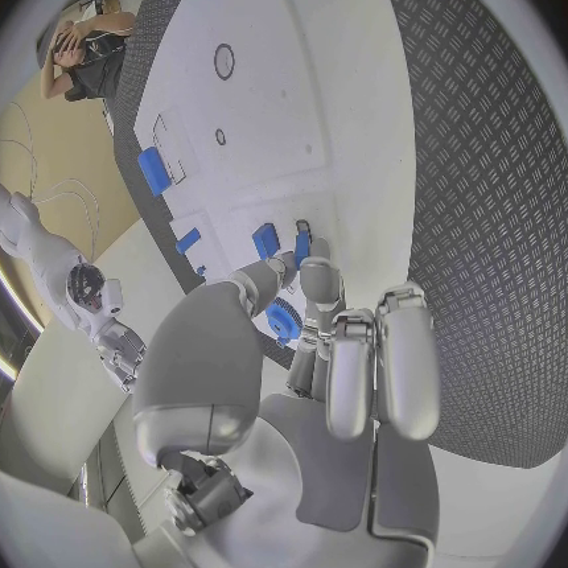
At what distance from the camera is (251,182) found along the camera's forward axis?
0.14 m

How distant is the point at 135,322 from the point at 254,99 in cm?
161.1

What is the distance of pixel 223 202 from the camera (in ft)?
0.60

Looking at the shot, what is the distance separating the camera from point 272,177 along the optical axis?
125 millimetres

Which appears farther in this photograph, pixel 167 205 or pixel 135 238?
pixel 135 238

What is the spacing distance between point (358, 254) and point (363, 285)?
24 mm

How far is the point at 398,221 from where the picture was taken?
9.4 centimetres

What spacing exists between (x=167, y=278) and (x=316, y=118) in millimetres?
1614

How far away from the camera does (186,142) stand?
0.16m

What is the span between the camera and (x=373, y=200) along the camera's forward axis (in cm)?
9.6

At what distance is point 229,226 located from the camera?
0.659ft

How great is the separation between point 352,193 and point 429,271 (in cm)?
6.9

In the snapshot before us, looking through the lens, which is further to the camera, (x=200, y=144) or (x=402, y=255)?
(x=200, y=144)

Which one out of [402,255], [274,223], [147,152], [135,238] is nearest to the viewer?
[402,255]

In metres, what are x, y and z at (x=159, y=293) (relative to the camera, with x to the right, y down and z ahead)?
(-1.055, 0.057, 1.294)

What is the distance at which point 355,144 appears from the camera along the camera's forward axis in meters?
0.08

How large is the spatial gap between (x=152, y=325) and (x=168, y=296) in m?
0.25

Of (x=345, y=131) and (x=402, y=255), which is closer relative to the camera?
(x=345, y=131)

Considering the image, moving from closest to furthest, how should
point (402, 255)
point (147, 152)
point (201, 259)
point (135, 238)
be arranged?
point (402, 255)
point (147, 152)
point (201, 259)
point (135, 238)

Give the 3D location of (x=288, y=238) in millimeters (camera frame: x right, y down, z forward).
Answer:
(4, -31, 149)

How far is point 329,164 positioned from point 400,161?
4.2 cm

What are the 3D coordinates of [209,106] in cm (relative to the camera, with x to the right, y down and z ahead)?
(-6.2, -12.2, 11.7)

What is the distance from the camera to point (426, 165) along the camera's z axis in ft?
0.24
